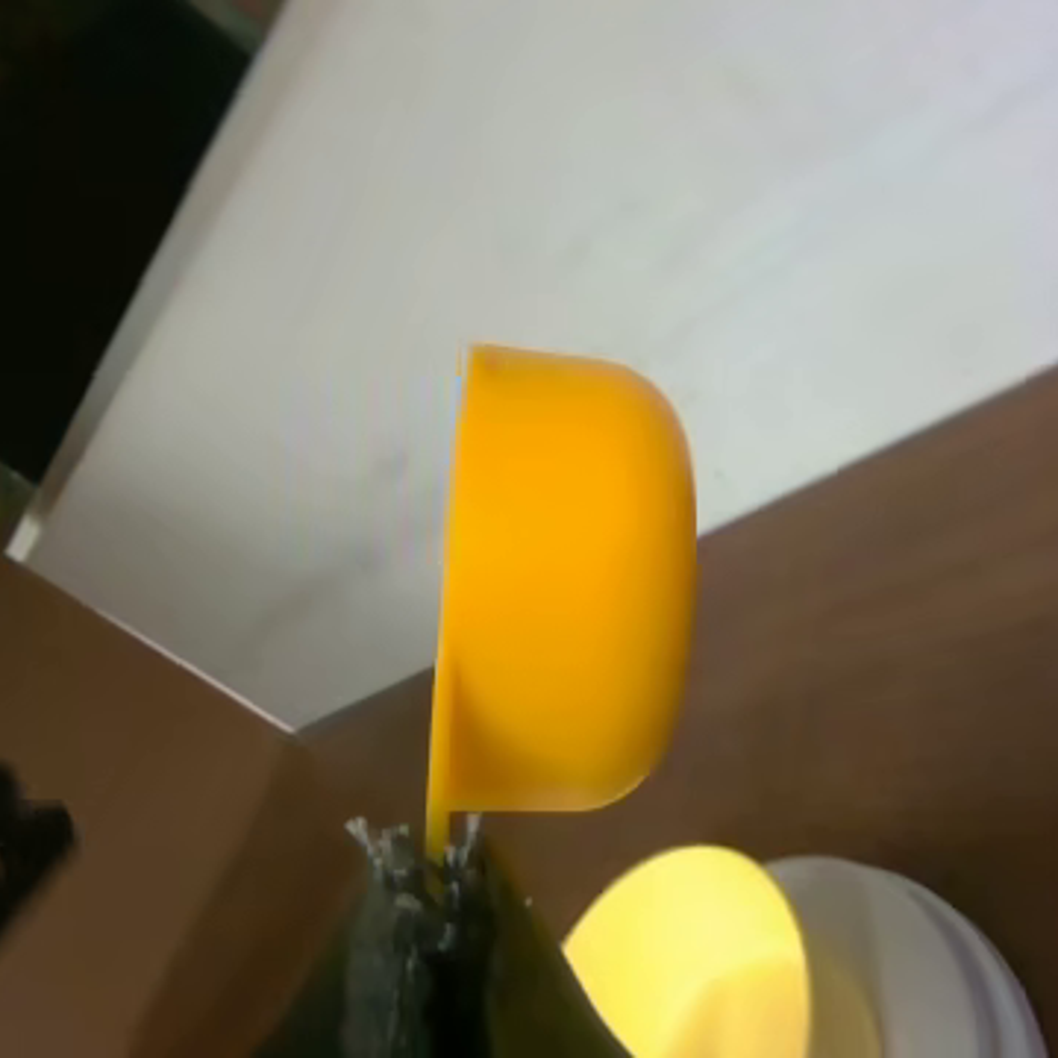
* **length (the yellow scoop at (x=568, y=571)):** 5.5 centimeters
